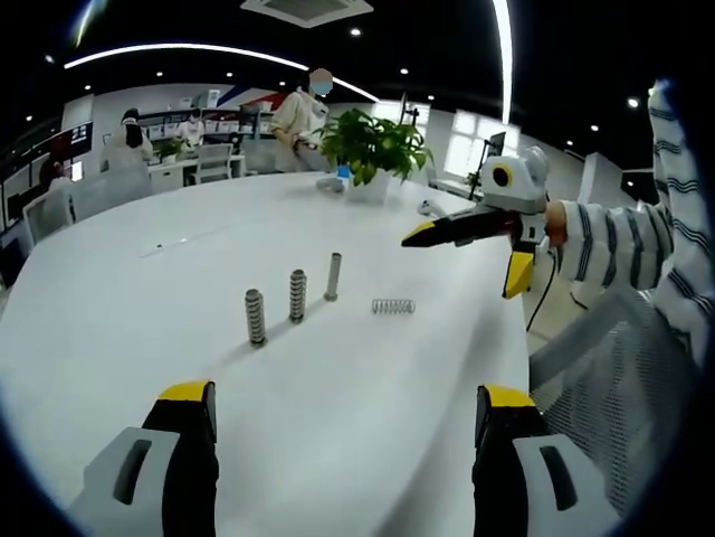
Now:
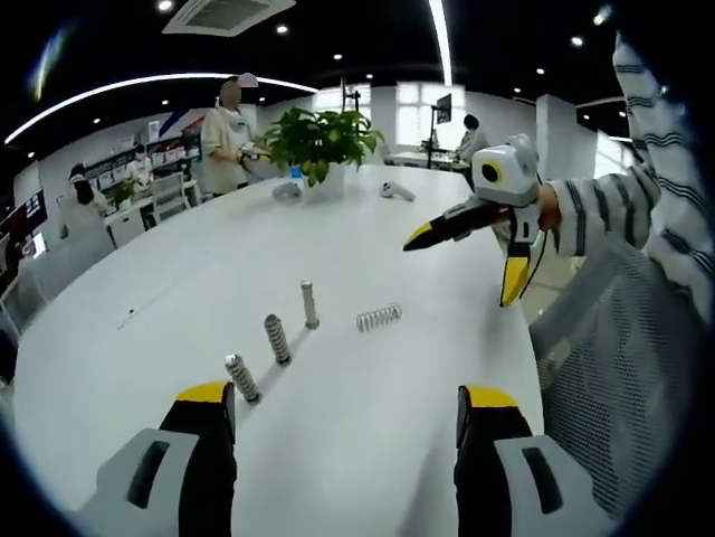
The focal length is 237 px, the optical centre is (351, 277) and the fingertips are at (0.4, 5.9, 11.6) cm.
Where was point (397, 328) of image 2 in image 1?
[409, 321]
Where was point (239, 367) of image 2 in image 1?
[258, 303]
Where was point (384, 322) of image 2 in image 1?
[398, 313]
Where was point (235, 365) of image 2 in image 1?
[254, 299]
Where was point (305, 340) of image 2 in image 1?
[321, 308]
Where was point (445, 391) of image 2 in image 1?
[446, 390]
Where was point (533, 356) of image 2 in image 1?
[528, 378]
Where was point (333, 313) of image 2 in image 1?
[352, 294]
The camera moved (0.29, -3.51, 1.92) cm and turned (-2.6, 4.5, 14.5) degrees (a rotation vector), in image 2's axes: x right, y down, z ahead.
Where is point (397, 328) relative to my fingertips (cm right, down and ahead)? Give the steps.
Match in image 1: (409, 321)
Lens distortion: small
With the camera's turn undone = (409, 321) rotated by (2.6, -4.5, -14.5) degrees = (397, 296)
Disparity in y = 296 - 328 = -32 px
Pixels from centre = 296 - 277 = 19 px
Depth = (focal length * move down - pixels from centre * move ahead) / disparity = (237 * (-3.51) - 19 * 1.92) / (-32) = (-831.87 - 36.48) / (-32) = -868.35 / (-32) = 27.1 cm
Right of the camera ≈ 5.5 cm
Down from the camera ≈ 5.9 cm
From the fingertips = (right, down, depth) - fingertips = (5.5, 5.9, 27.1) - (0.4, 5.9, 11.6) = (5.1, 0.0, 15.5) cm
Is that point where the fingertips would close? no
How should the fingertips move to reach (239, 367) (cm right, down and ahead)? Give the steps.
Match in image 1: (258, 303)
Lens distortion: too large to triangulate
Estimated depth ≈ 15.7 cm
Right of the camera ≈ -8.5 cm
Down from the camera ≈ 6.8 cm
From the fingertips = (right, down, depth) - fingertips = (-8.5, 6.8, 15.7) - (0.4, 5.9, 11.6) = (-8.9, 0.9, 4.1) cm
Is that point where the fingertips would close? no
